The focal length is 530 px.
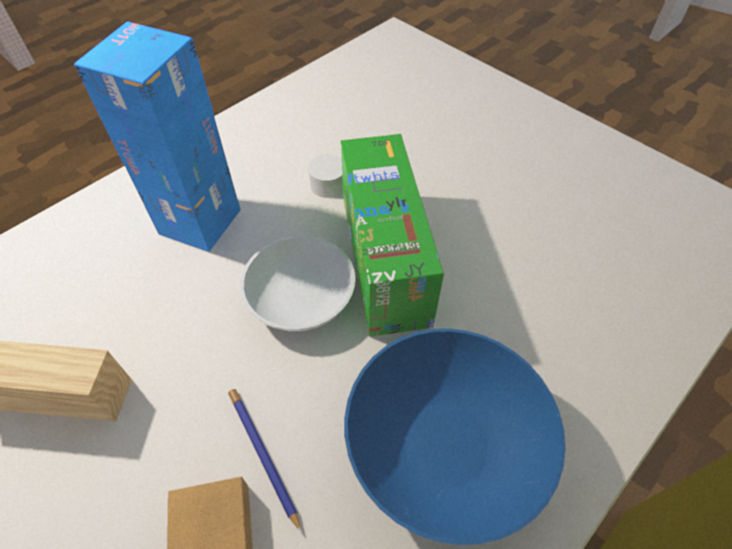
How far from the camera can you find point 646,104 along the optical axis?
7.311 feet

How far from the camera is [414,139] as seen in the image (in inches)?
27.53

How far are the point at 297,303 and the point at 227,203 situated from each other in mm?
145

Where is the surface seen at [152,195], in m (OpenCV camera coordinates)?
(-0.217, -0.080, 0.542)

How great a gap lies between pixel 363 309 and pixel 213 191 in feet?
0.655

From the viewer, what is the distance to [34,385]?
435mm

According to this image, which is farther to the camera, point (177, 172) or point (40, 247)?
point (40, 247)

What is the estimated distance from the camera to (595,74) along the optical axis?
235.3cm

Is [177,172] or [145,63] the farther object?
[177,172]

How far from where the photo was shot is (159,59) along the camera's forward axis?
43.4cm

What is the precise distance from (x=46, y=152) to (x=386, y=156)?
2.006 m

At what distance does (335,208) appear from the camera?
24.75 inches

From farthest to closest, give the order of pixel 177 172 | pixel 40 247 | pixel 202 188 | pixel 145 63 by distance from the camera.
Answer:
pixel 40 247
pixel 202 188
pixel 177 172
pixel 145 63

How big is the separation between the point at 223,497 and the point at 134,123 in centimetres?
31.9

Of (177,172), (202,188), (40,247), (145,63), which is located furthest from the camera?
(40,247)

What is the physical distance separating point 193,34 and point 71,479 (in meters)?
2.546

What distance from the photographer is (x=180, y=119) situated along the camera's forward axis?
0.472 metres

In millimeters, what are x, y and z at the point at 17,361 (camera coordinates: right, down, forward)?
(-292, 73, 448)

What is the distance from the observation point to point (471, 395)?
484 millimetres

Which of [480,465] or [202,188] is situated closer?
[480,465]

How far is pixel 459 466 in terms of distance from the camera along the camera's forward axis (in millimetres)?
451

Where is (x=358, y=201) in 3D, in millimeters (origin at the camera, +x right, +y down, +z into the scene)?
(-7, -69, 507)

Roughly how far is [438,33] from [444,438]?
246.9 centimetres
